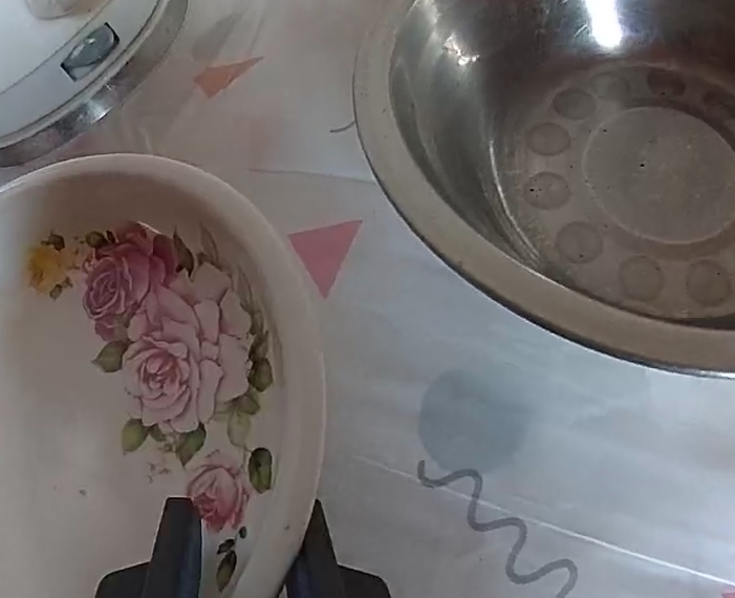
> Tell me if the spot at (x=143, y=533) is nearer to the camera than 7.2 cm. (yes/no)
No
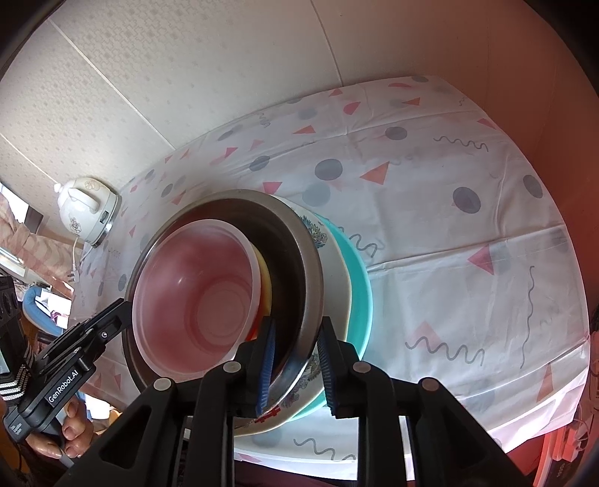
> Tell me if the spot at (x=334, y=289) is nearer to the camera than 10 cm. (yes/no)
No
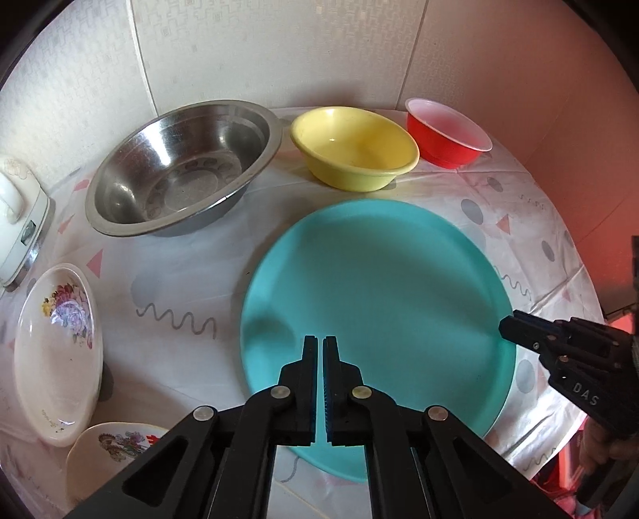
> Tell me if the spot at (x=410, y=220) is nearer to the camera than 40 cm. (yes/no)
Yes
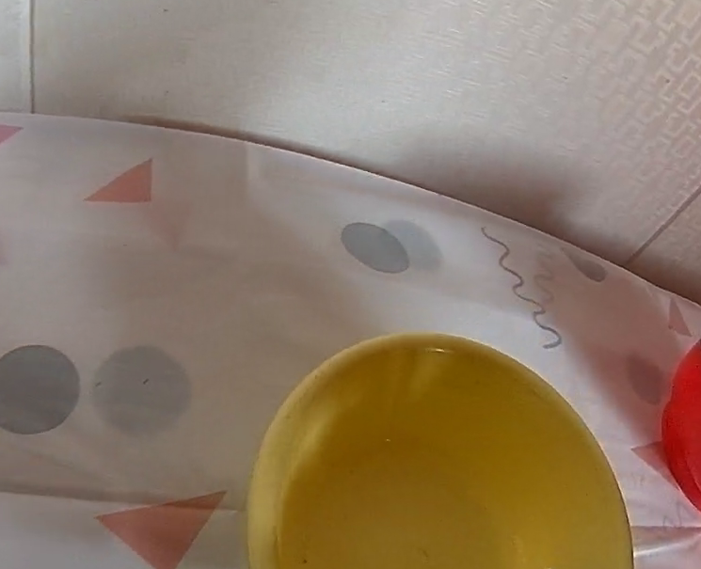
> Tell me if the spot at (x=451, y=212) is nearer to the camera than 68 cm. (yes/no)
Yes
